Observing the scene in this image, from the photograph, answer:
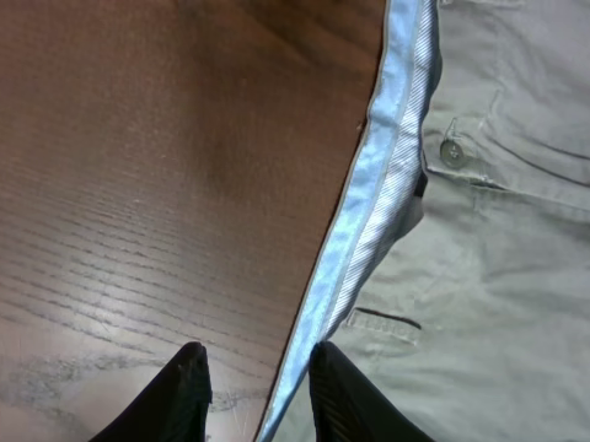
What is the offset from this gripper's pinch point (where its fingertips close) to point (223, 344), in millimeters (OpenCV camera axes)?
(-33, 38, 134)

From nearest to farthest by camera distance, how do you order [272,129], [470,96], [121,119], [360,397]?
1. [360,397]
2. [121,119]
3. [272,129]
4. [470,96]

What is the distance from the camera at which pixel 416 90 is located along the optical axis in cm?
23.5

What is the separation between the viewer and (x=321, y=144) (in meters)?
0.226

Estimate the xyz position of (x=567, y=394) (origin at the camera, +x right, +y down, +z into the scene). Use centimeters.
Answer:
(19.2, 12.4, 29.8)

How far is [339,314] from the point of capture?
0.244 metres

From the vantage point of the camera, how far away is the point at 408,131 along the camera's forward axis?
0.238 meters

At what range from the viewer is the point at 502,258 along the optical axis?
0.876 feet

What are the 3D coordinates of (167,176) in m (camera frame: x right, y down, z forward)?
(-0.068, -0.024, 0.208)

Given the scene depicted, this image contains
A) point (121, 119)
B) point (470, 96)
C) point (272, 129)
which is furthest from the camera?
point (470, 96)

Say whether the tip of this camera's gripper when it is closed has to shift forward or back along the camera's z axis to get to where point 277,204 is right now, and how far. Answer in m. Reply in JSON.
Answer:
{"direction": "forward", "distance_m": 0.130}

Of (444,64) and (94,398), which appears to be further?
(444,64)

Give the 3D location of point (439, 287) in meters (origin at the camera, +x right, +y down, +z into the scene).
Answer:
(0.090, 0.042, 0.259)

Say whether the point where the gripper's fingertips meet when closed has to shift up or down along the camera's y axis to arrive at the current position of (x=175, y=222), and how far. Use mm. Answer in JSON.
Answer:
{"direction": "up", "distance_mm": 33}

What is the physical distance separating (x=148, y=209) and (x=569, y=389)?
12.34 inches

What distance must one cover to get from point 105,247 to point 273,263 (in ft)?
0.304

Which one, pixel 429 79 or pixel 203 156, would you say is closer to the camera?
pixel 203 156

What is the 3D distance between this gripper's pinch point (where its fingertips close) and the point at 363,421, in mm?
39

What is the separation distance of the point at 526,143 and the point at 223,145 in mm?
188

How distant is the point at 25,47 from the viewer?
0.595 ft

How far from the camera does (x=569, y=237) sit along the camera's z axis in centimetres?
27.8

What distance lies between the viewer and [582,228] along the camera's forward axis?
0.279 meters

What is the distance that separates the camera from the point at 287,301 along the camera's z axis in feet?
0.772

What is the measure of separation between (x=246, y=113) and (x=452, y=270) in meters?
0.160

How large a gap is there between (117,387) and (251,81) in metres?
0.186

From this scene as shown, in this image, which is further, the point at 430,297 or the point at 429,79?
the point at 430,297

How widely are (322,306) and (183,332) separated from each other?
0.270 feet
